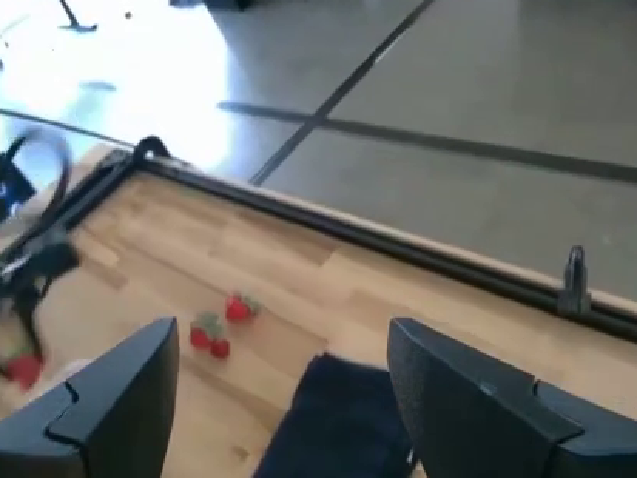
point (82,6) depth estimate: 4.7 m.
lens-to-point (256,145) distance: 2.4 m.
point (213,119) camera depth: 2.7 m.
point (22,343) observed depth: 0.4 m.
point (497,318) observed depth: 0.5 m.
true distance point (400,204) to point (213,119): 1.3 m.
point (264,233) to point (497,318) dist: 0.3 m.
